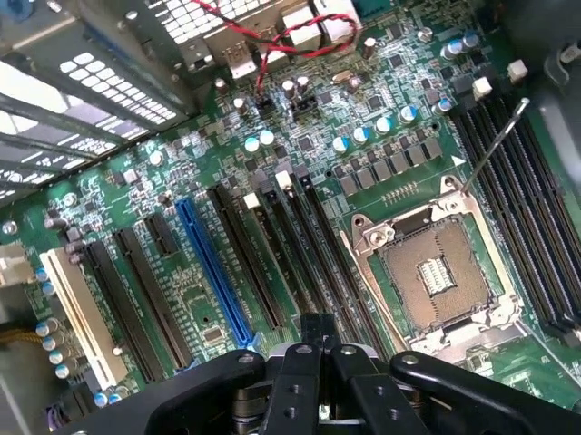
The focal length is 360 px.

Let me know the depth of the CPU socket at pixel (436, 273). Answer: 20.7 centimetres
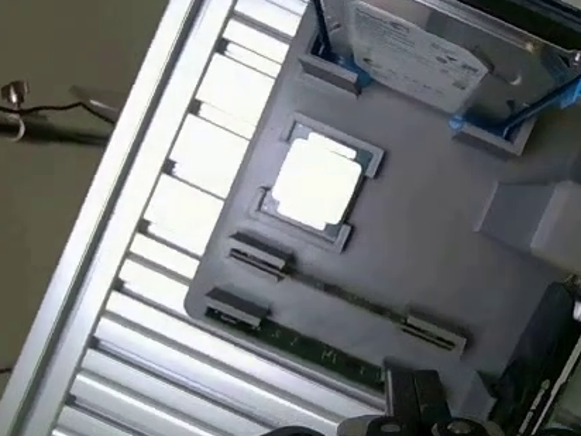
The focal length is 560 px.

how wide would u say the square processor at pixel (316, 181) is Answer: 4.3 centimetres
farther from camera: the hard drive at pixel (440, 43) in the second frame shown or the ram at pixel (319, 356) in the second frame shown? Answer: the ram
